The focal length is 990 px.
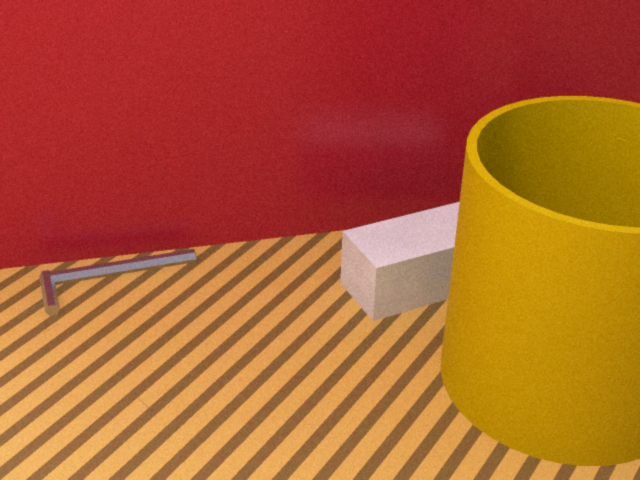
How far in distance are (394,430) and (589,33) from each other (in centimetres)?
17.7

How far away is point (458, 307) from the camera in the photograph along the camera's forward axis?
0.309 meters

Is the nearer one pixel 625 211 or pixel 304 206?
pixel 625 211

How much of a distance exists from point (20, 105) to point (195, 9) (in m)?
0.070

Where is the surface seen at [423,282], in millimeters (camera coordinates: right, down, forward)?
(38, 15, 361)

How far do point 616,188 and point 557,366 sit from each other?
3.18 inches

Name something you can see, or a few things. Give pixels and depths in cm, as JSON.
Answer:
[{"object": "block", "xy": [400, 261], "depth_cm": 35.0}, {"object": "hex key", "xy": [105, 271], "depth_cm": 37.6}]

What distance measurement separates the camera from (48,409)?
0.317m

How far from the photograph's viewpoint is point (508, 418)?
0.994 ft

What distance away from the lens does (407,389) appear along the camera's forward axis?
1.080 ft

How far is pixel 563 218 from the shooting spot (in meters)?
0.261

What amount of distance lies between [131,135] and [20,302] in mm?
73

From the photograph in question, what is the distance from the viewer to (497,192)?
0.273 metres

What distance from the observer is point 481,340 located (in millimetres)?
299

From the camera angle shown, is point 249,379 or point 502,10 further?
point 502,10

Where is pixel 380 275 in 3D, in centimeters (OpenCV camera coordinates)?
(2.1, 1.2, 34.9)

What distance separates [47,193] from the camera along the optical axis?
36.8 cm

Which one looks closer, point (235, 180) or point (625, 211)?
point (625, 211)
